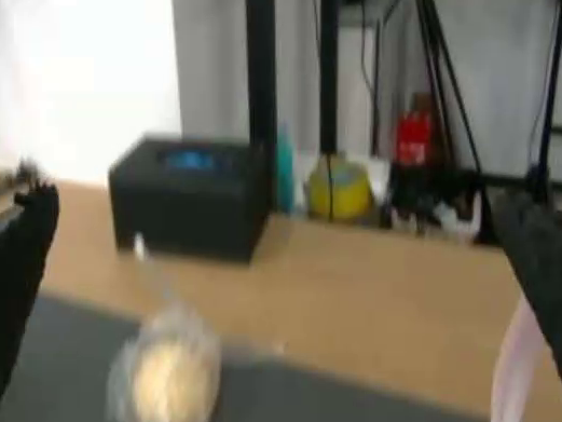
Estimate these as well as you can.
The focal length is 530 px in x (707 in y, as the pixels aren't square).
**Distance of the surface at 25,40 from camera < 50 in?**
Yep

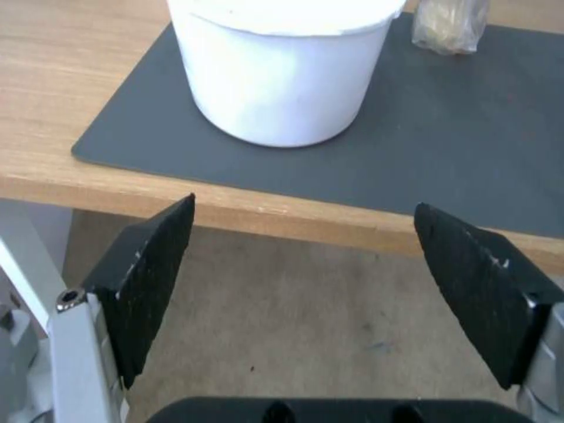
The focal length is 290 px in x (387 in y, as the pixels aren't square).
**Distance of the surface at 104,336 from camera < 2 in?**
Nope

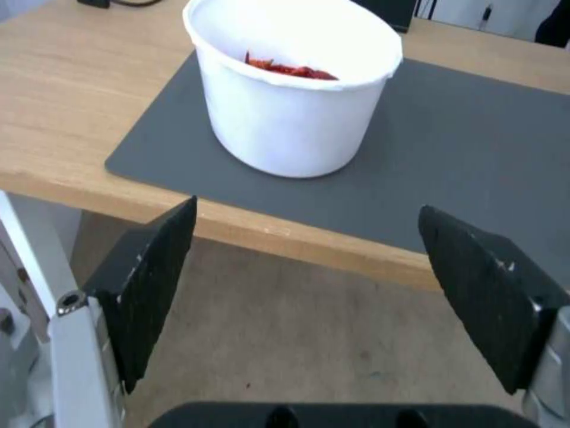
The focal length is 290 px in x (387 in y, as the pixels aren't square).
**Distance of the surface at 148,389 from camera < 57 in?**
Yep

